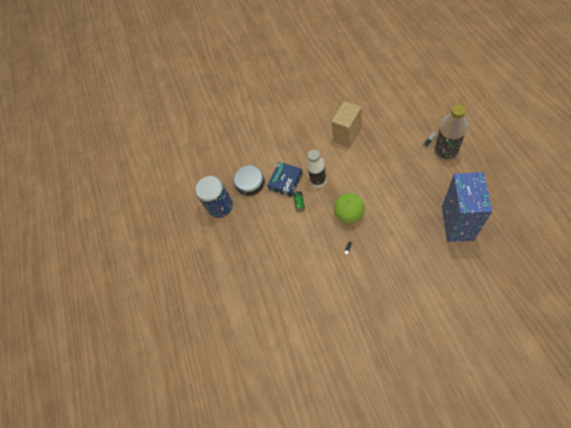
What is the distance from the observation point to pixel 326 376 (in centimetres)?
95.4

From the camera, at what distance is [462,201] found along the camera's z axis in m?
0.90

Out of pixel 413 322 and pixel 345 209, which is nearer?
pixel 413 322

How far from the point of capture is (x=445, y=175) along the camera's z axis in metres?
1.12

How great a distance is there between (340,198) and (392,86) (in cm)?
43.7

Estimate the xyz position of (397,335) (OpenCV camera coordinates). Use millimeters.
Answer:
(252, 274, 967)

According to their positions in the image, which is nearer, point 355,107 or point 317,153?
point 317,153

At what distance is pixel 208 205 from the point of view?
110.0 centimetres

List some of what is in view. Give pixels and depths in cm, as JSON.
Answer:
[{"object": "can", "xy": [248, 180], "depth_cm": 116.6}, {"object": "bottle", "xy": [316, 168], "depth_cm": 107.6}]

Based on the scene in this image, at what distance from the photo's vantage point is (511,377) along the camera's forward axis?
89.6 centimetres

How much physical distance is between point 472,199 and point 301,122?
22.03 inches

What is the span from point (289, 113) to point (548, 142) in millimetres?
707

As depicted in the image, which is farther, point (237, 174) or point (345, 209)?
point (237, 174)

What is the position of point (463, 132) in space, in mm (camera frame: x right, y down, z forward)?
(427, -196, 1021)

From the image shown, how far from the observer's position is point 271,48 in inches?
55.80

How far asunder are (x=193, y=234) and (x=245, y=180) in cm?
20.5

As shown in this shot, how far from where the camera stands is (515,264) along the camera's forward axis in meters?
0.99

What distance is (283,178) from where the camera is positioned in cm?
115.4
